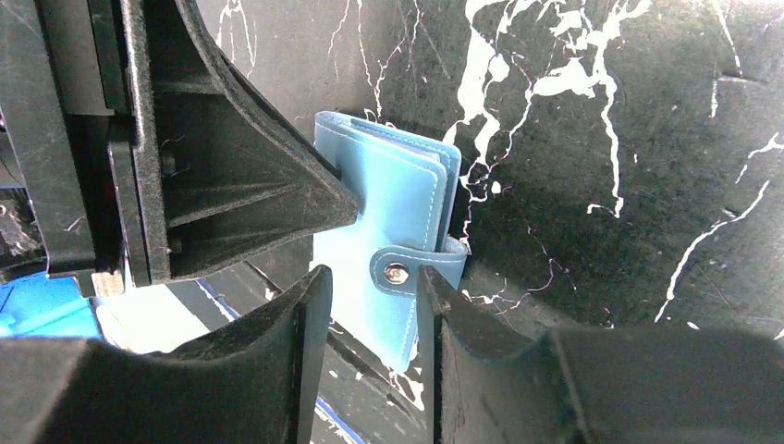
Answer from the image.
> From the jaws, how far left or right is the blue card holder near x=398, y=166?
Right by 1.1 cm.
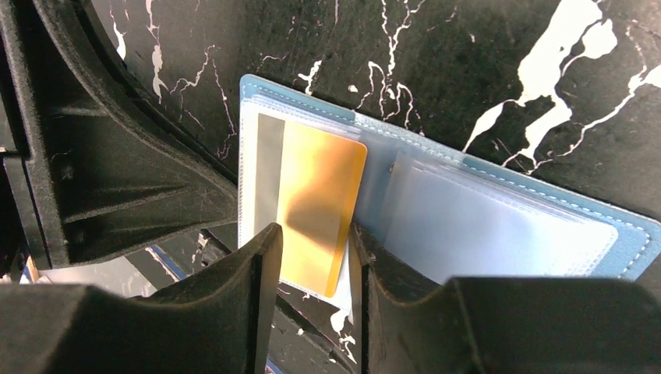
> From the jaws, how far left or right is the card holder near x=460, y=214?
Right by 5.5 cm.
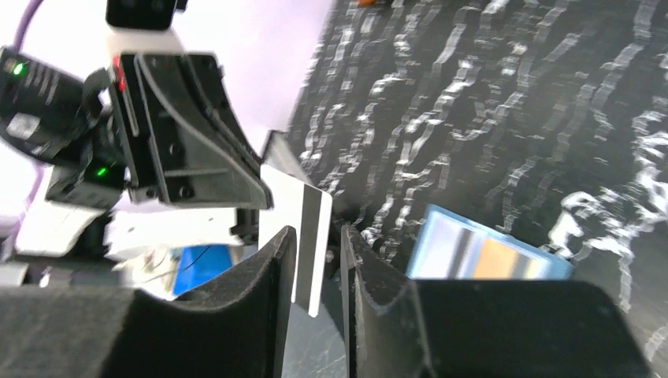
> From the jaws, how far left or right is the thin credit card near x=302, y=204?
Left by 0.9 cm.
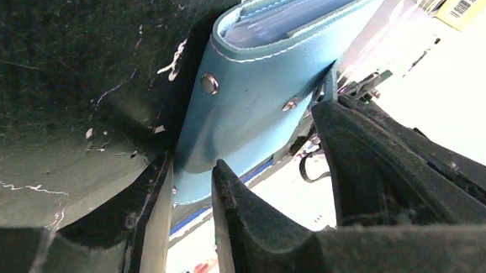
> From the jaws, how far left or right is the card holder near x=279, y=39?
Right by 2.7 cm.
